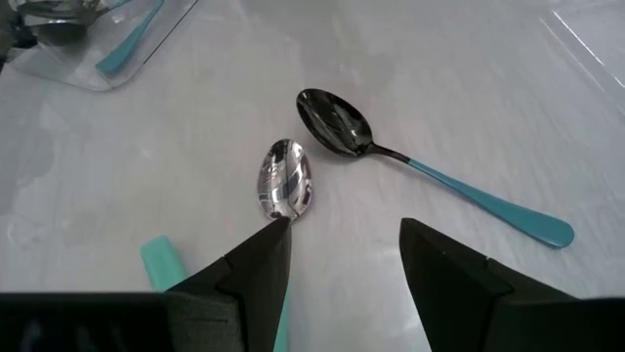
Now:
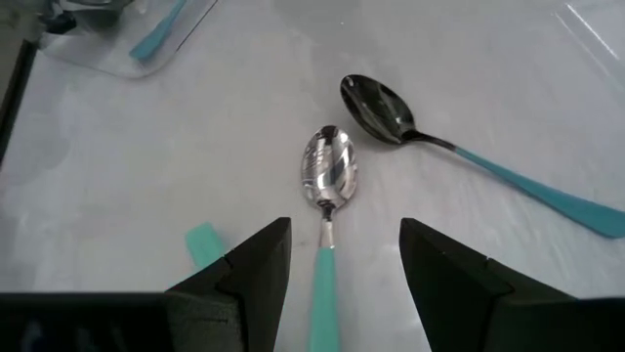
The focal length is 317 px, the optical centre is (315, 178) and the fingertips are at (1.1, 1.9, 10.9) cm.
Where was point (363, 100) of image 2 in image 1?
[318, 113]
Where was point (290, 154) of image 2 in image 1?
[250, 168]
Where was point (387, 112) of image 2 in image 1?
[342, 125]
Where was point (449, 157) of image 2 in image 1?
[405, 170]
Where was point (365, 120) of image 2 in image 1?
[320, 133]
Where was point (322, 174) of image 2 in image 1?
[276, 189]
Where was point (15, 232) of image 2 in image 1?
out of view
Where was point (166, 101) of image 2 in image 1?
[134, 113]
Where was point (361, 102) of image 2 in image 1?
[316, 115]
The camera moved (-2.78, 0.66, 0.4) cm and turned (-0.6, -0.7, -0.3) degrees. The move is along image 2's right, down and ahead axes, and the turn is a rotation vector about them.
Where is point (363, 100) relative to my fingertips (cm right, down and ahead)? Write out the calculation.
In image 1: (318, 113)
Lens distortion: small
Without the rotation = (318, 113) rotated by (0.6, 0.7, 0.3) degrees = (322, 110)
Shift in x = 322 - 363 = -41 px
Pixels from centre = 322 - 315 = 7 px
Depth = (focal length * move right - pixels from centre * move ahead) / shift = (317 * (-2.78) - 7 * 0.4) / (-41) = (-881.26 - 2.8) / (-41) = -884.06 / (-41) = 21.6 cm
Right of the camera = (x - centre x) * depth / focal length = (363 - 315) * 21.6 / 317 = 3.3 cm
Down from the camera = (y - centre y) * depth / focal length = (100 - 178) * 21.6 / 317 = -5.3 cm
From the fingertips = (right, down, depth) - fingertips = (3.3, -5.3, 21.6) - (1.1, 1.9, 10.9) = (2.2, -7.2, 10.7) cm
Would closing now pinch that exact spot? no
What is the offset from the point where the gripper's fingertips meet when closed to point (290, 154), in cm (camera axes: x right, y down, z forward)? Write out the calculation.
In image 1: (250, 168)
Lens distortion: small
Without the rotation = (250, 168) rotated by (0.6, 0.7, 0.3) degrees = (254, 164)
Shift in x = 254 - 290 = -36 px
Pixels from centre = 254 - 315 = -61 px
Depth = (focal length * move right - pixels from centre * move ahead) / shift = (317 * (-2.78) - (-61) * 0.4) / (-36) = (-881.26 - (-24.4)) / (-36) = -856.86 / (-36) = 23.8 cm
Right of the camera = (x - centre x) * depth / focal length = (290 - 315) * 23.8 / 317 = -1.9 cm
Down from the camera = (y - centre y) * depth / focal length = (154 - 178) * 23.8 / 317 = -1.8 cm
From the fingertips = (right, down, depth) - fingertips = (-1.9, -1.8, 23.8) - (1.1, 1.9, 10.9) = (-3.0, -3.7, 12.9) cm
Would closing now pinch that exact spot? no
